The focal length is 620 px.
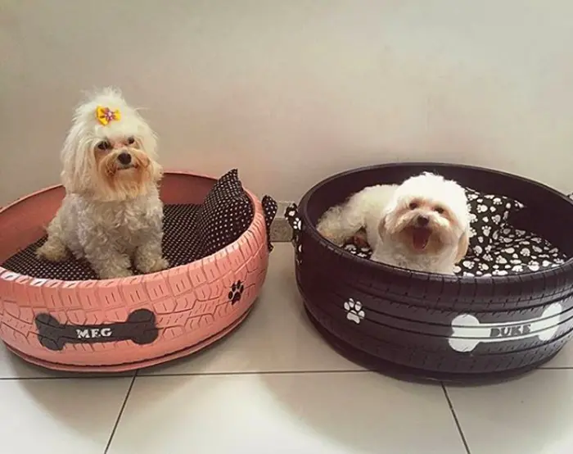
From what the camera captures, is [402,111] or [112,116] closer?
[112,116]

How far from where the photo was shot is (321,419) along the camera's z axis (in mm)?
1565

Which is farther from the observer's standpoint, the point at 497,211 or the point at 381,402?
the point at 497,211

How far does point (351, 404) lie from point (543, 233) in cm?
100

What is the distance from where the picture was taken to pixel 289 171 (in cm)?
234

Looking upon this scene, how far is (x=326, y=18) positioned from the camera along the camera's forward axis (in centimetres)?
208

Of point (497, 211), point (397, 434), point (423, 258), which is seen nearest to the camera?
point (397, 434)

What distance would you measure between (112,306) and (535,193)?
1.46 m

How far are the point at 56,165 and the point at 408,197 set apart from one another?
1.34m

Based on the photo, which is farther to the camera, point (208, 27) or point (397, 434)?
point (208, 27)

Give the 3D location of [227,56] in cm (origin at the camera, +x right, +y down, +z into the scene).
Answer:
(-20, -58, 214)

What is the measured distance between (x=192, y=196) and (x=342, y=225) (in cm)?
61

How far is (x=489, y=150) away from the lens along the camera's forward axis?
7.59ft

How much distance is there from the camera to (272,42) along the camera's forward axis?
6.94ft

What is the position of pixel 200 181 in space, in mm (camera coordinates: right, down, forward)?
(-319, -169, 2318)

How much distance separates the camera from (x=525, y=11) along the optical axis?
2084mm

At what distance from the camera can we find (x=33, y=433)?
1.54 m

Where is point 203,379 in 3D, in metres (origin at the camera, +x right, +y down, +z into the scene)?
(-0.23, 0.42, 1.70)

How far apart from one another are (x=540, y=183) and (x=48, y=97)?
5.88 ft

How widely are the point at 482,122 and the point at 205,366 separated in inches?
51.8

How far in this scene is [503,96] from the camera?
222cm

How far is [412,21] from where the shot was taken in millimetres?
2084

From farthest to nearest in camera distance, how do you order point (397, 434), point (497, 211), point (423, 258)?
point (497, 211)
point (423, 258)
point (397, 434)
